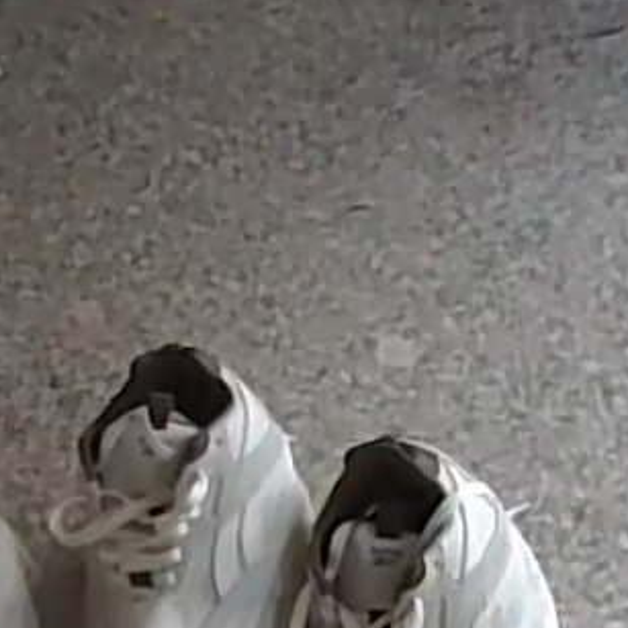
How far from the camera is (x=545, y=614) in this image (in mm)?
818

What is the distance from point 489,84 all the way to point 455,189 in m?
0.14

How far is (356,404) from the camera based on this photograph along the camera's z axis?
1016 millimetres

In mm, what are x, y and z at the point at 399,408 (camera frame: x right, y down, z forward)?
(67, 75, 1017)

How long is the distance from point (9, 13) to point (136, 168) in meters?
0.26

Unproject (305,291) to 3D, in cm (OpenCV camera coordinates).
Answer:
(-0.8, -1.9, 107.8)

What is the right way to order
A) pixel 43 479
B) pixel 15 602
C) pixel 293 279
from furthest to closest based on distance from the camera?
pixel 293 279
pixel 43 479
pixel 15 602

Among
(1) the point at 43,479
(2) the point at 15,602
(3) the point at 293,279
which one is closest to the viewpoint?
(2) the point at 15,602

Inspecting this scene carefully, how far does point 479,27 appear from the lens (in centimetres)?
129.2

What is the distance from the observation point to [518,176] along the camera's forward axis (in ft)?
3.84

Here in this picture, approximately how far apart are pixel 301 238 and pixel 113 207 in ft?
0.56

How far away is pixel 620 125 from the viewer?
3.987ft

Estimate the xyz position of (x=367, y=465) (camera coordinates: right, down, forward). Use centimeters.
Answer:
(3.2, 9.4, 79.1)

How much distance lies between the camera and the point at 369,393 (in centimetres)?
102.2

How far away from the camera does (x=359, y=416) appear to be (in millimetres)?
1009

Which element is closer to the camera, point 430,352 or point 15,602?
point 15,602

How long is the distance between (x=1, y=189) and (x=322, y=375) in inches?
13.76

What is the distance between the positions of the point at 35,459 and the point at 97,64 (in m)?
0.45

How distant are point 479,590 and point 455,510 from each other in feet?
0.16

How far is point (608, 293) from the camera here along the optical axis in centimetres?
109.4

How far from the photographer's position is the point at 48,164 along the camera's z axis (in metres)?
1.16

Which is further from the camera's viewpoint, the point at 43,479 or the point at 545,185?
the point at 545,185
